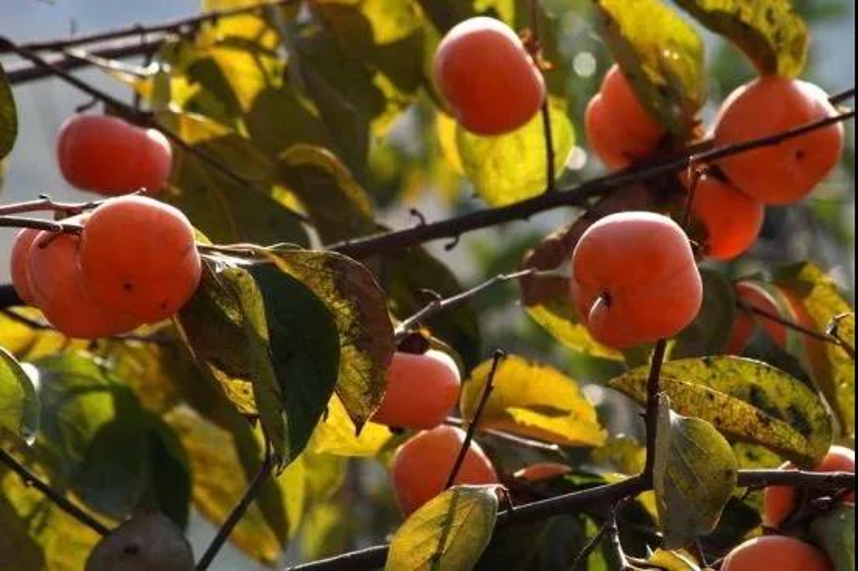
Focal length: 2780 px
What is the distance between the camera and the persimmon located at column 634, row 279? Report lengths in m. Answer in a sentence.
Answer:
I'd say 1.23 m.
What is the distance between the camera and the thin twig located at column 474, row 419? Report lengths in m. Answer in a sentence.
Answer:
I'd say 1.33 m.
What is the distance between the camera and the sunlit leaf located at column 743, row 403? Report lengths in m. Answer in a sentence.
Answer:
I'd say 1.32 m.
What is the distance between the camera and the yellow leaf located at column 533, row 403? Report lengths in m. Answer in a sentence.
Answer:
I'd say 1.51 m.
